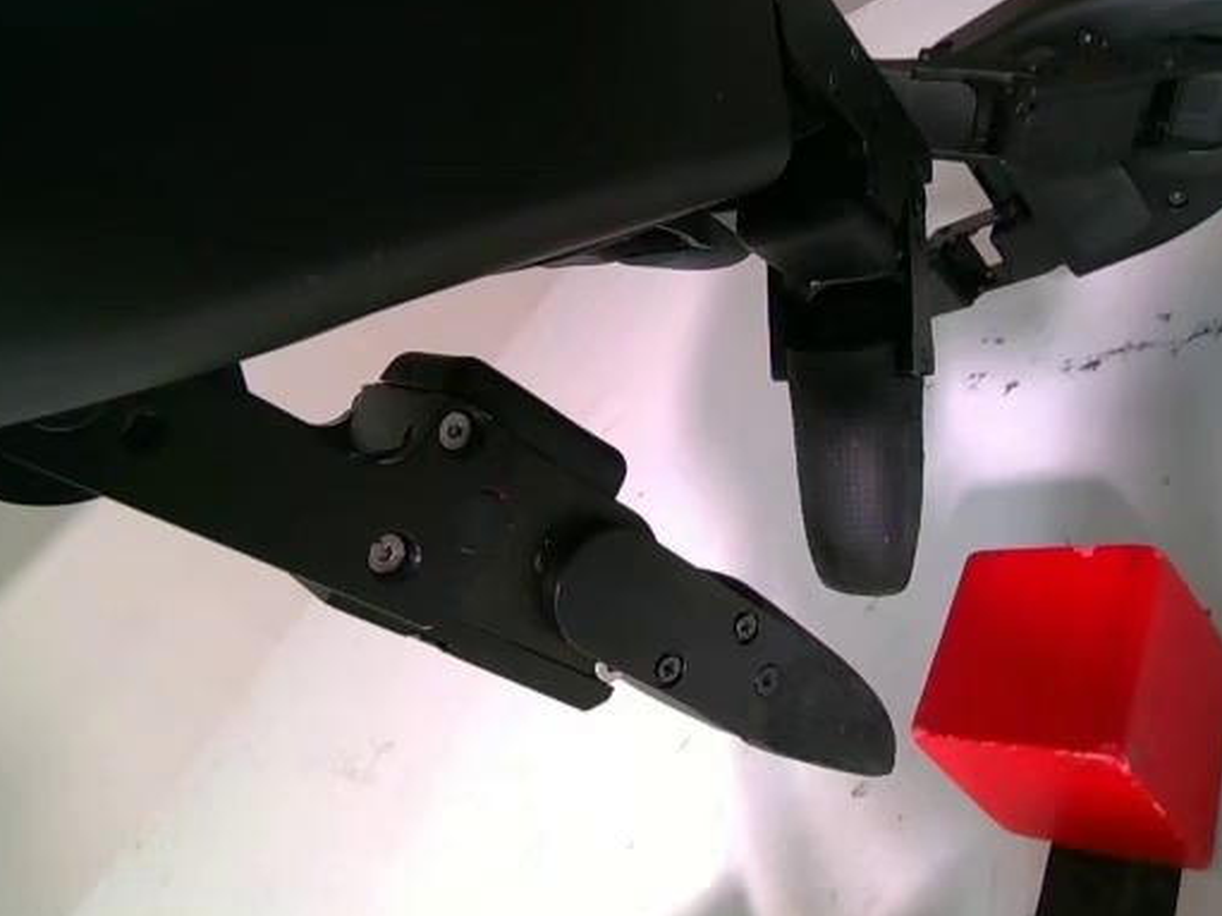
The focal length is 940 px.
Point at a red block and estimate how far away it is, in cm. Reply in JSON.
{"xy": [1082, 701], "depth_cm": 17.8}
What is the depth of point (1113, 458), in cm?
27.3
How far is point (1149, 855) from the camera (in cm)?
19.5
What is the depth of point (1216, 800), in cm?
19.8
